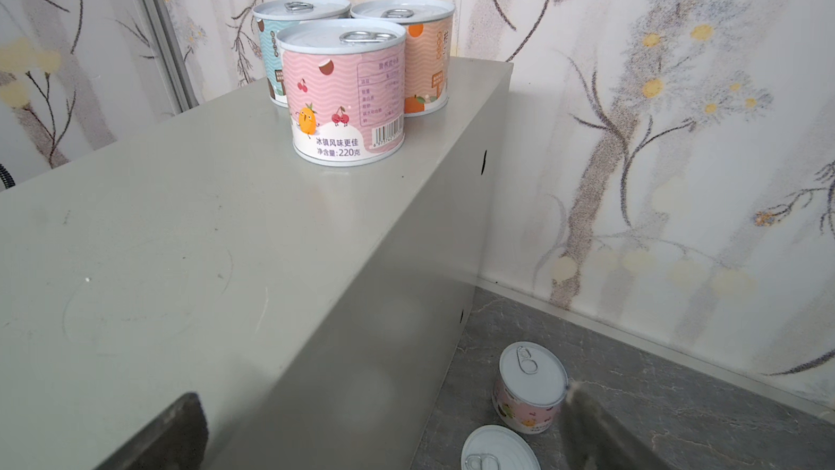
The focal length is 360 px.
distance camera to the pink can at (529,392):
40.5 centimeters
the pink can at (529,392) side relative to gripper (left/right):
right
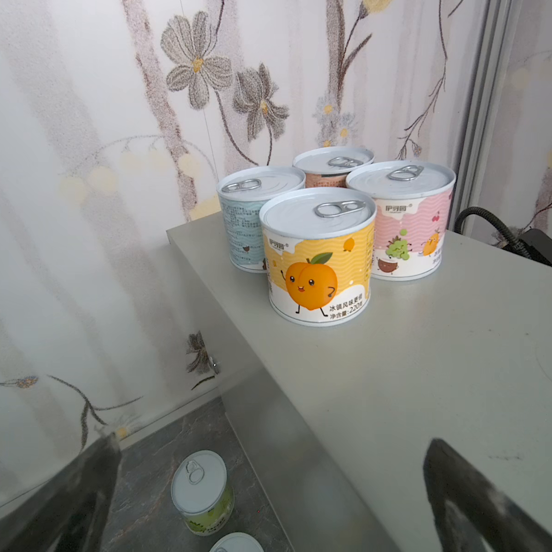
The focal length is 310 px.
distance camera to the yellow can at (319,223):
18.8 centimeters
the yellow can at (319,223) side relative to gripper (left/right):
right
